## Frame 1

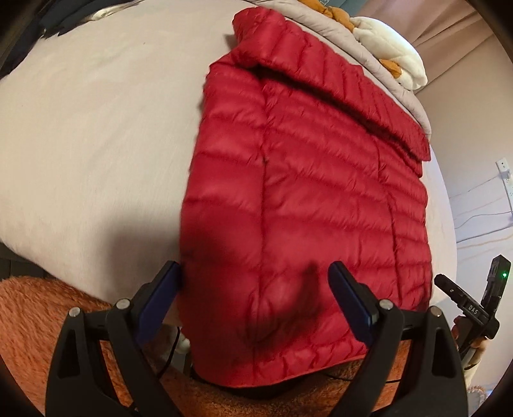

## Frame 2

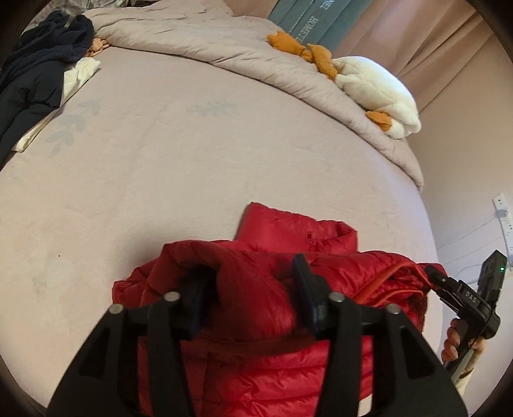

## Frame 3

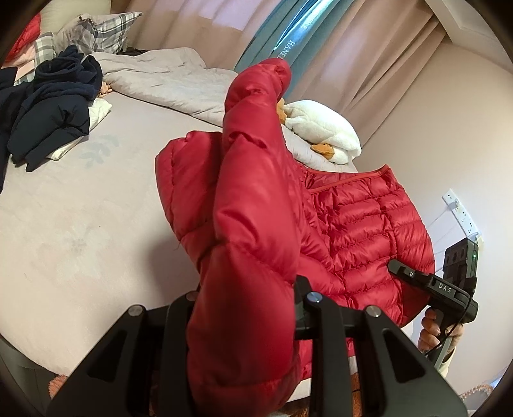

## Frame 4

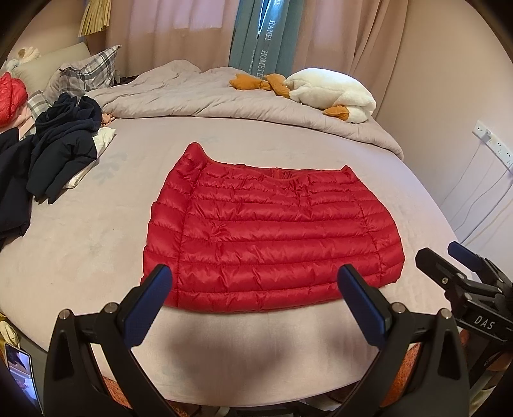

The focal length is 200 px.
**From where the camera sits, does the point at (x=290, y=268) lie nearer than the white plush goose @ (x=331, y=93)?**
yes

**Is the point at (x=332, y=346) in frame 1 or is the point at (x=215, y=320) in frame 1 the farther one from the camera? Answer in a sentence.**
The point at (x=332, y=346) in frame 1, it's more distant.

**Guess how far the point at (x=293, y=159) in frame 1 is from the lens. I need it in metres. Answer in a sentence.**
The depth is 0.151 metres.

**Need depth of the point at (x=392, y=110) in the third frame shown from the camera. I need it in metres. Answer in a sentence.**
The depth is 1.311 metres.

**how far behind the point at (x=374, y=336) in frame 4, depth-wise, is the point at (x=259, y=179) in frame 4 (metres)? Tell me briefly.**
About 0.278 metres.

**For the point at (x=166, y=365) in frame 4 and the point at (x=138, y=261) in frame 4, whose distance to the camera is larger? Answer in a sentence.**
It would be the point at (x=138, y=261) in frame 4.

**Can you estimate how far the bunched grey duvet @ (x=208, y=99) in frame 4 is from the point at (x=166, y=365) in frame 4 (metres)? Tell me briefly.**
roughly 0.828 metres

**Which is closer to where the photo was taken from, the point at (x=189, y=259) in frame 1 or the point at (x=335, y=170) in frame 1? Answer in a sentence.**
The point at (x=189, y=259) in frame 1 is the nearer one.

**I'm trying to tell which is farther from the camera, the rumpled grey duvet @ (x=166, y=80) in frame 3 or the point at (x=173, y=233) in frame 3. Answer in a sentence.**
The rumpled grey duvet @ (x=166, y=80) in frame 3 sits farther back.

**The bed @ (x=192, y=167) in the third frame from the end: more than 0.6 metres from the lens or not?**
no

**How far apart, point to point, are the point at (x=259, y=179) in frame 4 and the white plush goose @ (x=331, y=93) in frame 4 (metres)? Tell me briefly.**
Around 0.729 metres.

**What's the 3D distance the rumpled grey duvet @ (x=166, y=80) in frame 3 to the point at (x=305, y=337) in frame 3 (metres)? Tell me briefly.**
Straight line: 0.934 metres.

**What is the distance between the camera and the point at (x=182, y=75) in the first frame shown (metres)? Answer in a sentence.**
The point at (x=182, y=75) in the first frame shown sits about 0.166 metres away.

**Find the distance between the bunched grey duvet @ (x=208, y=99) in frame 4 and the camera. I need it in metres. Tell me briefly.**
Looks like 0.688 metres.

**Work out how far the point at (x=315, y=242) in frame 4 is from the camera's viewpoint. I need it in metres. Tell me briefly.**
Estimated at 0.256 metres.

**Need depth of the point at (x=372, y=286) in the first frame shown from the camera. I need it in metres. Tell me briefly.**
0.152 metres from the camera.

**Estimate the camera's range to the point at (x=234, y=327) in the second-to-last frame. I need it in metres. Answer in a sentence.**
The depth is 0.054 metres.

